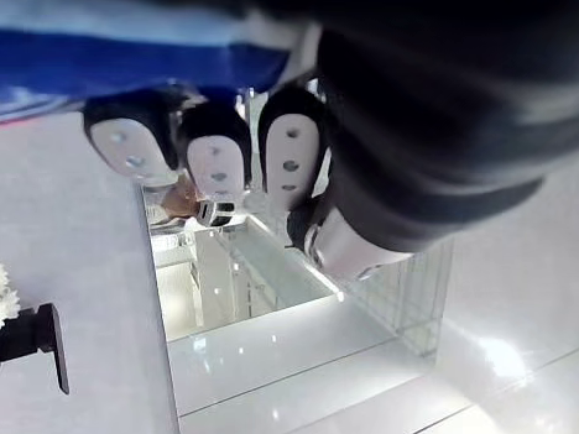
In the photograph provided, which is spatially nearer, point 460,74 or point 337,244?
point 460,74

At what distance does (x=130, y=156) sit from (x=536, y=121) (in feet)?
0.286

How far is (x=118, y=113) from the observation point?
0.079 m

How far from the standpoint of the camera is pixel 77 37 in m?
0.061

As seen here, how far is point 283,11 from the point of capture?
0.070 meters

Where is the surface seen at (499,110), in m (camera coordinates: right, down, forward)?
(0.033, -0.017, 0.062)

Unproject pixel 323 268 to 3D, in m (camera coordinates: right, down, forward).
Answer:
(0.011, 0.018, 0.133)

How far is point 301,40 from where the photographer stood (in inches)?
2.98

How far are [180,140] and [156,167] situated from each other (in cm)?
1.1

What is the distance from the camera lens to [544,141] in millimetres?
67

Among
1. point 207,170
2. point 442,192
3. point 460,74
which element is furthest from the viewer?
point 207,170

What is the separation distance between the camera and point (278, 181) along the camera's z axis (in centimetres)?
11.0

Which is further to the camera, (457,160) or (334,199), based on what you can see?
(334,199)

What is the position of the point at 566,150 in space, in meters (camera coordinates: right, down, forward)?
(0.048, -0.012, 0.068)

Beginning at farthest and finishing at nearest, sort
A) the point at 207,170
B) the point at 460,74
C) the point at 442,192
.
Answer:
the point at 207,170 → the point at 442,192 → the point at 460,74

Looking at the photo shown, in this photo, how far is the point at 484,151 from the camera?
0.226ft

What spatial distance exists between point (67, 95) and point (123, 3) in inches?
0.85

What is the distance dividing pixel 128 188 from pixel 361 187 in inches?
17.79

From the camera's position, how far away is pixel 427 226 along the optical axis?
0.091 metres

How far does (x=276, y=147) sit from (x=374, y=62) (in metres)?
0.038

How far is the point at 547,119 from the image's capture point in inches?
2.54

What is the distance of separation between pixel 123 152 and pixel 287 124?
42mm

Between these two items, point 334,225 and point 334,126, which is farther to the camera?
point 334,225
